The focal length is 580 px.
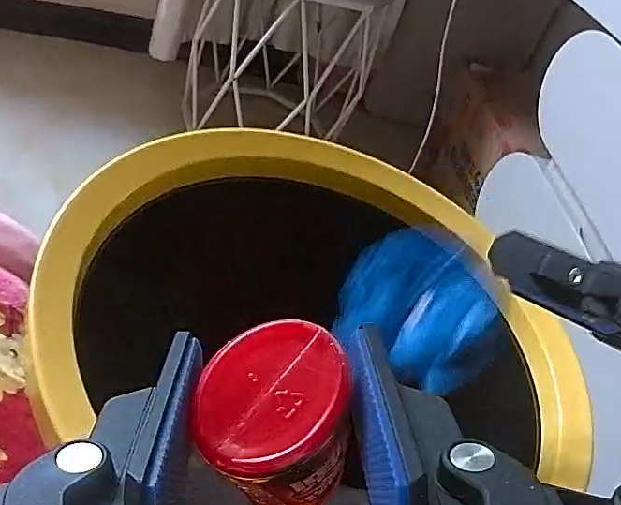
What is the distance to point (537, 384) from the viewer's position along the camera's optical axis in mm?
290

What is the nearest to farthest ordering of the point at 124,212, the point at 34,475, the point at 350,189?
the point at 34,475 < the point at 124,212 < the point at 350,189

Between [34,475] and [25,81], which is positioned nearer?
[34,475]

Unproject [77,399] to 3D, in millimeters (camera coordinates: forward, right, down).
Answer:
(176, -76, 50)

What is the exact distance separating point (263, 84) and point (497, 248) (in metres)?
1.25

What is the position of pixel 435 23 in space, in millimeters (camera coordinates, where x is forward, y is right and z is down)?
(1282, 305, -540)

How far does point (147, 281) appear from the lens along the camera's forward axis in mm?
285

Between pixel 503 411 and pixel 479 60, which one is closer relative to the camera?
pixel 503 411

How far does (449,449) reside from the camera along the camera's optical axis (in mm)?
85

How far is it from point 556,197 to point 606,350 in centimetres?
21.2

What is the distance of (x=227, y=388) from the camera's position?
10.7 centimetres

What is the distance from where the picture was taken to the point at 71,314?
200mm

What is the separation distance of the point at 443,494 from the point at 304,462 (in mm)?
29

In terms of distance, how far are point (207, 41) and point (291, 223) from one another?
3.124 ft

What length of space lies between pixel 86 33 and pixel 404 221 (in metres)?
1.26

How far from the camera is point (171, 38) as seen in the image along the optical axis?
108.4cm

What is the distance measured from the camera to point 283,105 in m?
1.34

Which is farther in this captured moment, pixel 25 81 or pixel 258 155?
pixel 25 81

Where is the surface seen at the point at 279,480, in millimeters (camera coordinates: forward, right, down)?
(101, -5, 42)

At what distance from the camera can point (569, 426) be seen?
10.19 inches

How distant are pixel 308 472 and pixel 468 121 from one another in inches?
42.36

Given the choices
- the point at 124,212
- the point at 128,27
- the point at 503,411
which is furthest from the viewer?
the point at 128,27

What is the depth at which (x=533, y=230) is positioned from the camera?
0.70 m
